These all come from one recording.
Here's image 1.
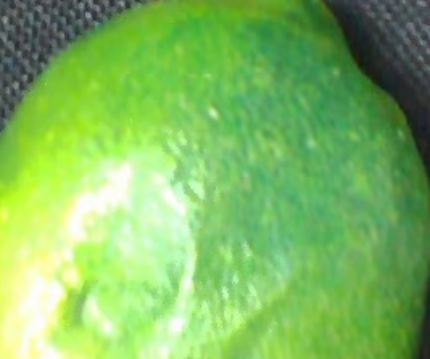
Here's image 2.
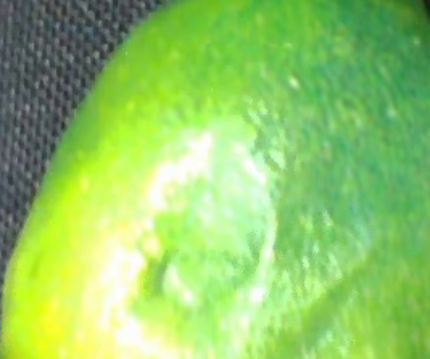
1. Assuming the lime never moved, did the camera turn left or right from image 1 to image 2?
Left.
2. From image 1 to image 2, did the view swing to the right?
No.
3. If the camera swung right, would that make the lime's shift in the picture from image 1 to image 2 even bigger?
No.
